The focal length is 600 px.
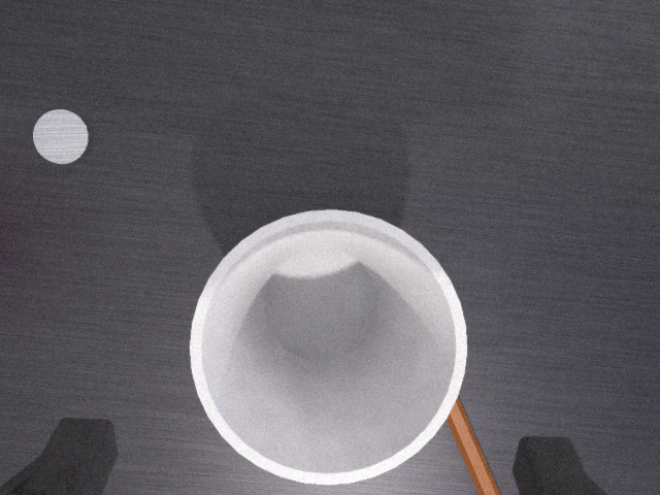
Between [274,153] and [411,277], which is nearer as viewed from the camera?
[411,277]

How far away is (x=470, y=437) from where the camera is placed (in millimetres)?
251

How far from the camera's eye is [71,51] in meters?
0.245

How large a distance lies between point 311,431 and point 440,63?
0.156m

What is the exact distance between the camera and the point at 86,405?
0.252m

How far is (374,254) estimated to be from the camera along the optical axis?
208 millimetres

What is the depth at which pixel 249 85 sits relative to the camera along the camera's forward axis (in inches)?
9.77

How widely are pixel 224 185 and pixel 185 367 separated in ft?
0.255

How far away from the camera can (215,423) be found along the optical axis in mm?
165

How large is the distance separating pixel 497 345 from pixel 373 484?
3.12 inches

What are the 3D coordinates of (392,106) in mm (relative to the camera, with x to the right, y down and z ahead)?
(26, -58, 251)

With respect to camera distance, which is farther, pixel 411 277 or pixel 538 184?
pixel 538 184

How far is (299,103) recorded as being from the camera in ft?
0.818

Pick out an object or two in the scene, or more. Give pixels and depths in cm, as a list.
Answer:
- coin (61, 136): 24.4 cm
- pencil (470, 451): 25.1 cm
- cup (328, 347): 25.0 cm

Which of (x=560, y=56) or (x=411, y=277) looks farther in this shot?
(x=560, y=56)

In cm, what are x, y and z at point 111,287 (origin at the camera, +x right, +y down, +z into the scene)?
(-9.0, 1.6, 25.0)

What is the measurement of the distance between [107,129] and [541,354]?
204 millimetres

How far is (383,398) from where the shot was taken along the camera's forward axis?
0.200 m
